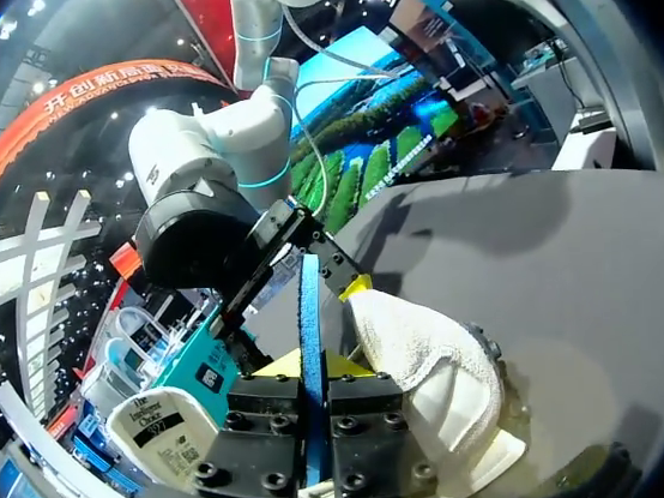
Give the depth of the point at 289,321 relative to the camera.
~0.571 metres

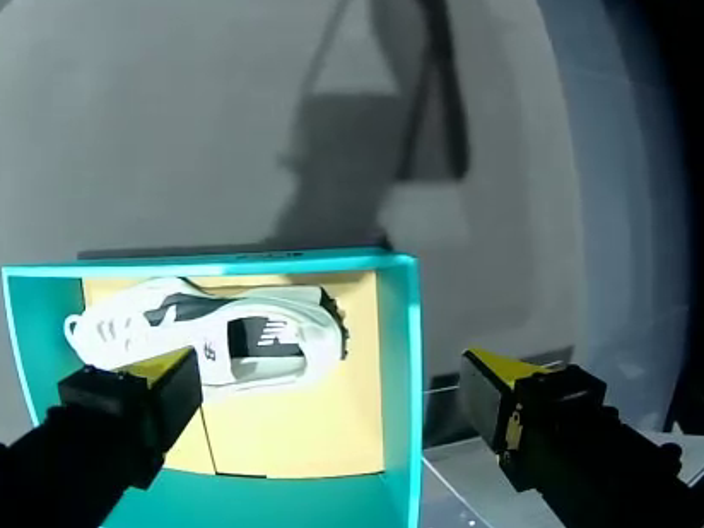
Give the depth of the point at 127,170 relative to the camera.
~0.354 metres

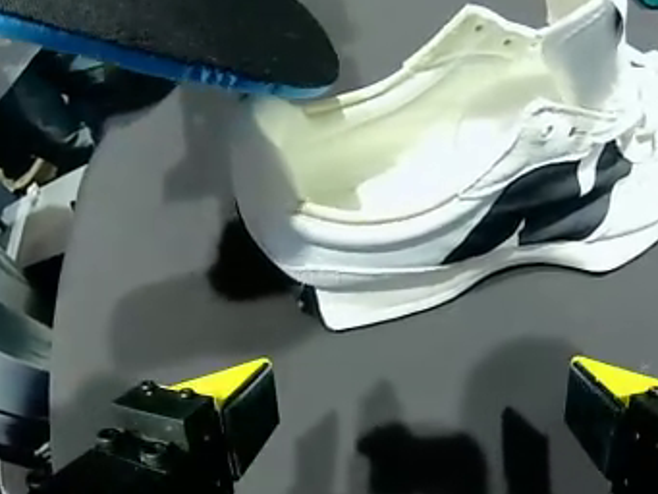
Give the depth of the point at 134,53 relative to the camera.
~0.071 metres

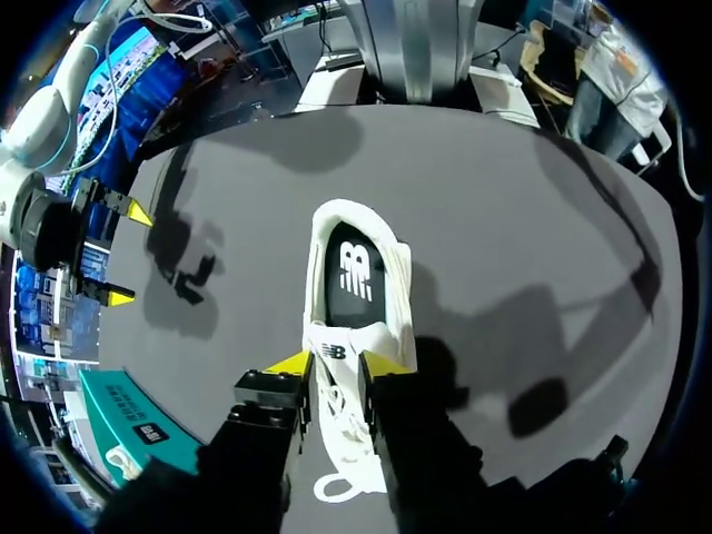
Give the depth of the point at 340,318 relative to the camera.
~0.227 metres

